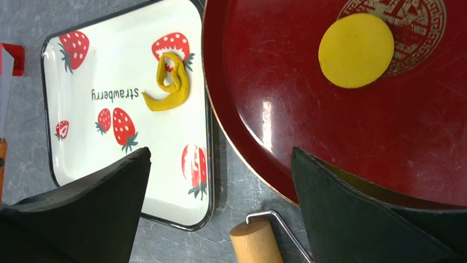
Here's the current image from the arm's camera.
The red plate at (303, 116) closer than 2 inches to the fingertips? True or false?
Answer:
false
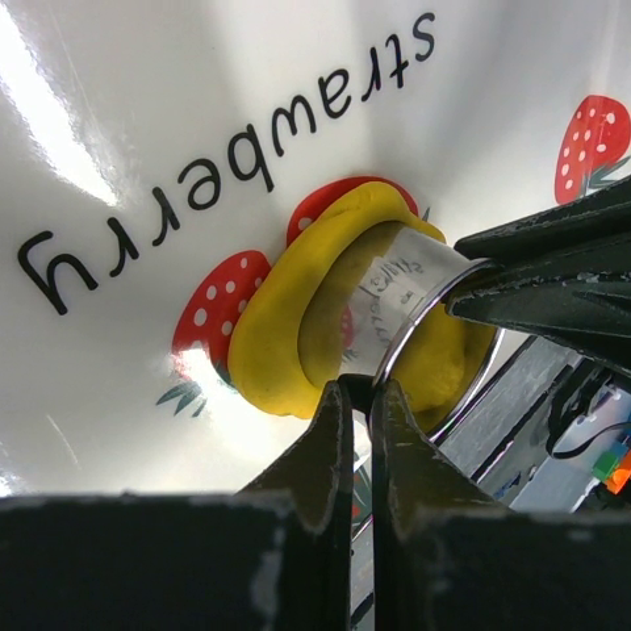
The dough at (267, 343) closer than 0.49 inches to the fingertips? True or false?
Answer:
false
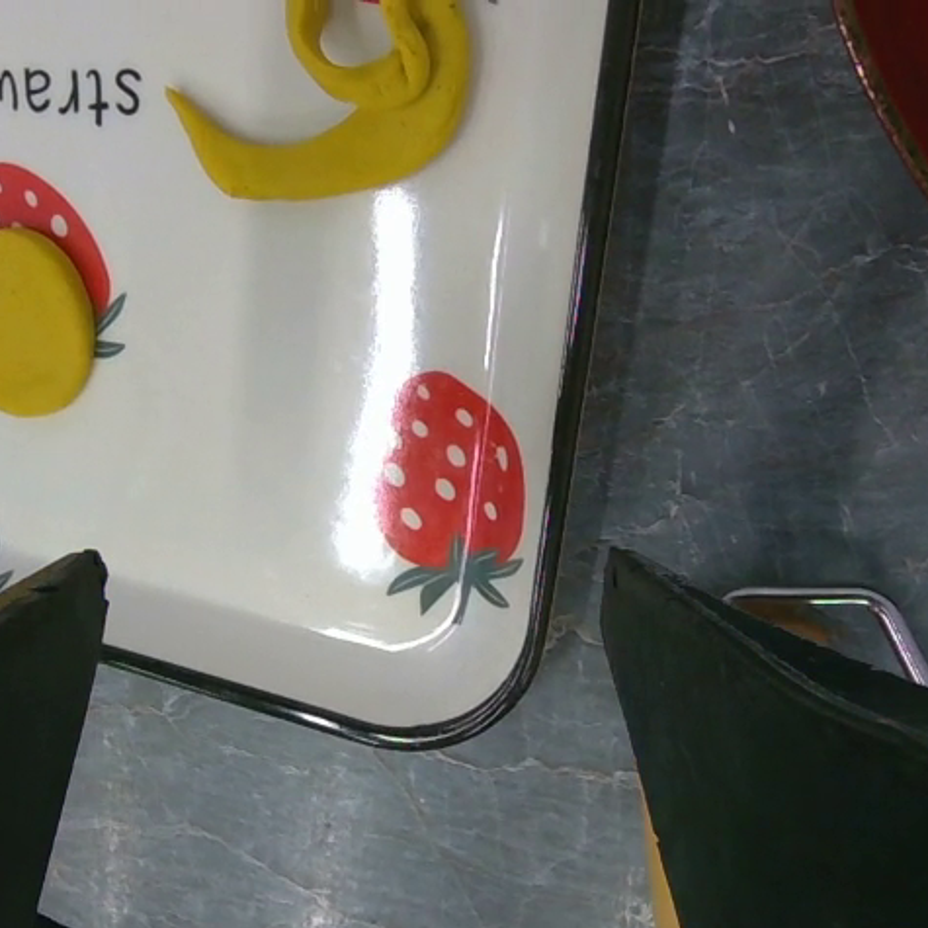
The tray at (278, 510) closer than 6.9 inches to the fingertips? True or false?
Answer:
true
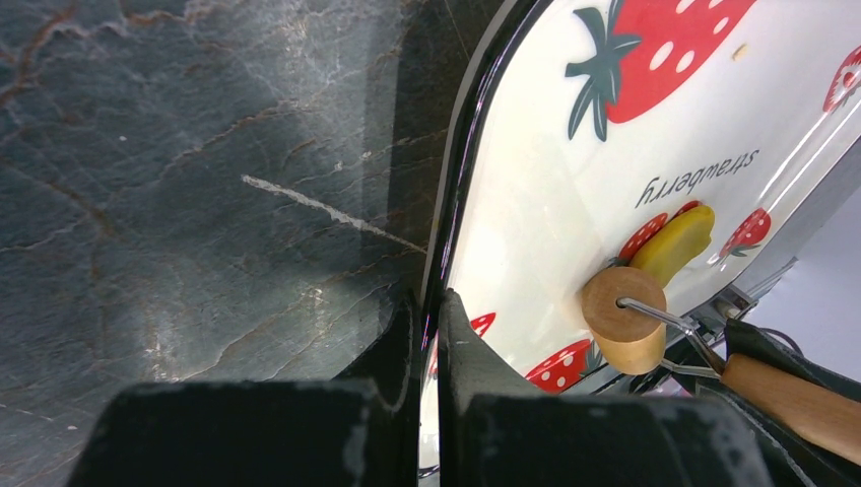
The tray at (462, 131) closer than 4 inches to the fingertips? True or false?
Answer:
true
